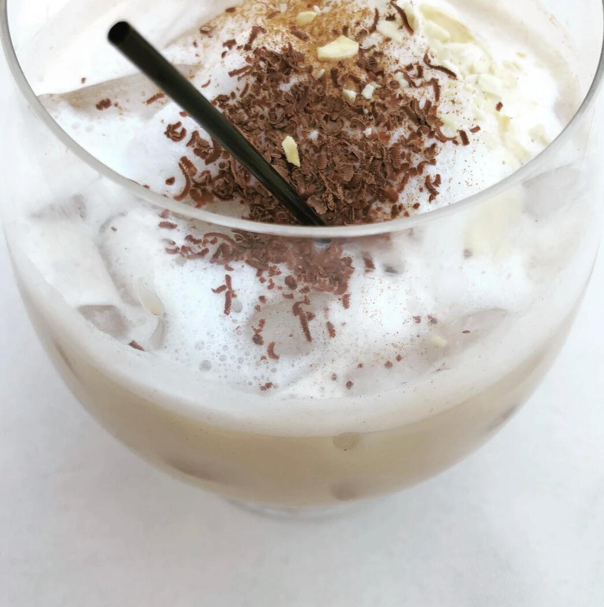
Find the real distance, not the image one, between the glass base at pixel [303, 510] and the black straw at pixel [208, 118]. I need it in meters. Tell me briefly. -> About 0.099 m.
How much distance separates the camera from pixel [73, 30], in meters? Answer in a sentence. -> I'd estimate 0.272 m.
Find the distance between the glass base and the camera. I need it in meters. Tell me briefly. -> 0.269 m or so.
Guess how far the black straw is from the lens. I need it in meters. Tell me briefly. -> Maybe 0.202 m.
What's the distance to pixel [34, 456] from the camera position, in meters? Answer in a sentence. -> It's roughly 0.275 m from the lens.
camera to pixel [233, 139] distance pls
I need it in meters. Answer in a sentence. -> It's 0.205 m away.
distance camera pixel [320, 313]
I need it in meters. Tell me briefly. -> Estimated at 0.203 m.
